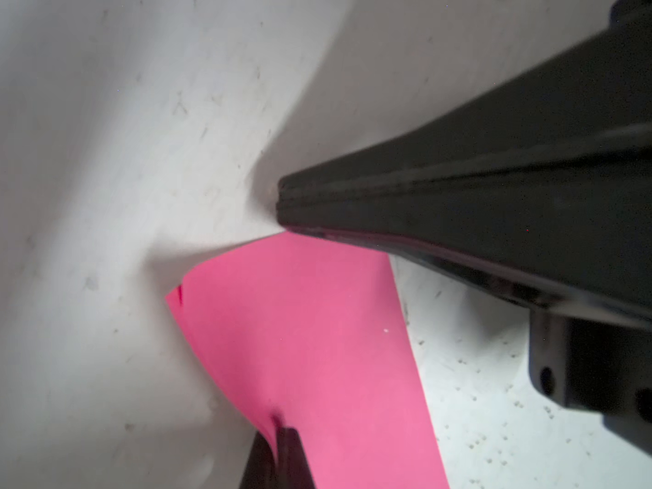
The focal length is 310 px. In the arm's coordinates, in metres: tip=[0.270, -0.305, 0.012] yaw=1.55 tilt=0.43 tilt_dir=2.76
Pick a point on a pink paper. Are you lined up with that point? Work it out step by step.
Pink paper: at (287, 312)
Where the gripper would land: (280, 437)
Gap right in the image ≈ 0.003 m
Gap up in the image ≈ 0.037 m
Image right, in the arm's axes = (cos(yaw), sin(yaw)) = (cos(1.55), sin(1.55)) = (0.021, 1.000)
Image up, in the arm's axes = (-sin(yaw), cos(yaw)) = (-1.000, 0.021)
Move = gap right × image right + gap up × image up = 0.003 × (0.021, 1.000) + 0.037 × (-1.000, 0.021) = (-0.037, 0.004) m
New position = tip + move = (0.270, -0.305) + (-0.037, 0.004) = (0.233, -0.301) m
Length of the move = √((-0.037)² + 0.004²) = 0.037 m
Lined up (within 0.02 m)? 0.037 ≥ 0.02, so no
